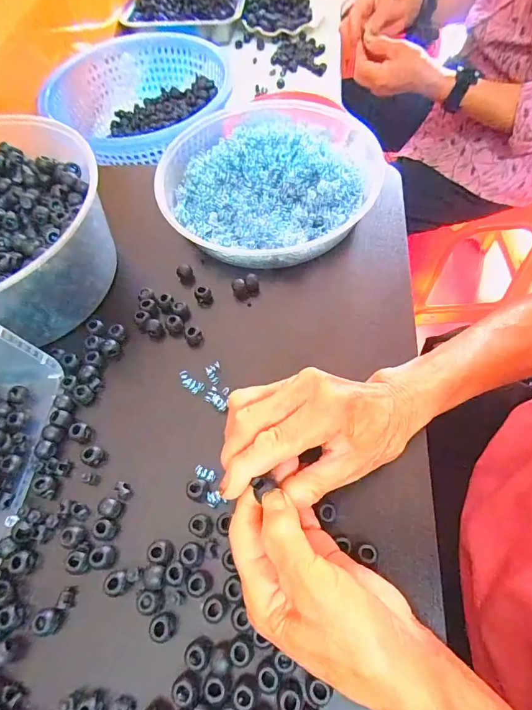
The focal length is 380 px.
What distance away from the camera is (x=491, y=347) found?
300mm

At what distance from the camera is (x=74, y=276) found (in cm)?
32.7

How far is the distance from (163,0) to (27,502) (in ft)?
3.359

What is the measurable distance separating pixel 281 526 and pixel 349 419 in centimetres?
7.0

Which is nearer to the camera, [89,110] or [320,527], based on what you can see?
[320,527]

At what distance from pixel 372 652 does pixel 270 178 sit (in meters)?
0.411

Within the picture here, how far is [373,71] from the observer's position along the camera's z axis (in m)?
0.631

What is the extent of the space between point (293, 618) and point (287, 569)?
26 millimetres

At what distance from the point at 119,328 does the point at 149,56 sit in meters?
0.567

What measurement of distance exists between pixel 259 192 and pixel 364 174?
0.110m

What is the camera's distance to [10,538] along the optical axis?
0.878 feet

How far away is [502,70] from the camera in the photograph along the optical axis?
0.641 metres

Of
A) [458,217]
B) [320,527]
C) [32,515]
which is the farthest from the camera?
[458,217]

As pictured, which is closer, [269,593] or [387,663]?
[387,663]

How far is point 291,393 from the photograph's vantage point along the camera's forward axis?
0.234m

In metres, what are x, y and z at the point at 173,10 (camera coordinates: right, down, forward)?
(-0.195, -0.725, 0.818)

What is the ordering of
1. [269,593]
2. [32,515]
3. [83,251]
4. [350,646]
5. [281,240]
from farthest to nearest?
[281,240], [83,251], [32,515], [269,593], [350,646]

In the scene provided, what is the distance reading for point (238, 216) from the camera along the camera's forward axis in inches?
15.70

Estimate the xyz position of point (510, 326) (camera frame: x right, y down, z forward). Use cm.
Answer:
(19.4, -2.3, 30.5)

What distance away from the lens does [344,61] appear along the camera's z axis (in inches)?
28.46

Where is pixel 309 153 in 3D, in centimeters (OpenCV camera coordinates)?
(4.8, -21.9, 42.0)

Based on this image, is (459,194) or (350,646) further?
(459,194)

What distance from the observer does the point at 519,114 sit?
59.6 cm
